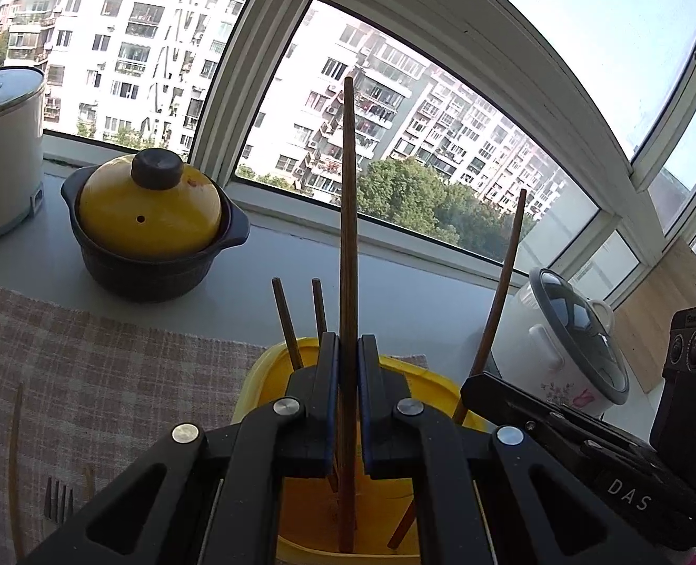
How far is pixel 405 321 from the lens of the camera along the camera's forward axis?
45.7cm

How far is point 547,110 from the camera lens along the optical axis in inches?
14.80

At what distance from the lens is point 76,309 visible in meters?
0.221

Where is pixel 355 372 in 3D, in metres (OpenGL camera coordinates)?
(0.003, -0.032, -0.113)

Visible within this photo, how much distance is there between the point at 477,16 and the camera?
26.1 centimetres

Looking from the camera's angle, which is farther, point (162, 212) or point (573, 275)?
point (573, 275)

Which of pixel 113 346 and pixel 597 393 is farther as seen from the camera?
pixel 597 393

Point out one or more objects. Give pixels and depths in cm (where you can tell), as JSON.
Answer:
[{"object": "thin pale stick", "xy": [13, 455]}, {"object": "checked cloth", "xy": [81, 350], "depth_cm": 20.3}, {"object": "counter", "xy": [424, 298], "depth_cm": 52.5}, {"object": "fork", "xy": [58, 497]}, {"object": "long brown chopstick", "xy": [347, 245]}, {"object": "yellow tub", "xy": [260, 376], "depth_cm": 13.9}]

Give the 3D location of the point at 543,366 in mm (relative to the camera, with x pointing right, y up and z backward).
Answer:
(250, -112, -354)

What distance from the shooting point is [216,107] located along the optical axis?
32.9cm

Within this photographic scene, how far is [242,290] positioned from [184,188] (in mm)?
134

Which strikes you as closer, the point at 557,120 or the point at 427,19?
the point at 427,19

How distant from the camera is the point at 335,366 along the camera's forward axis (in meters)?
0.100

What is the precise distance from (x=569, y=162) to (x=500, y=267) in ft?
1.036

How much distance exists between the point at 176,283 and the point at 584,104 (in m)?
0.680

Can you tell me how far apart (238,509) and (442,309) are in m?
0.512

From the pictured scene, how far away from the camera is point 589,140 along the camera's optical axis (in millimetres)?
427

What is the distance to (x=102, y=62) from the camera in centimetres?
25.7
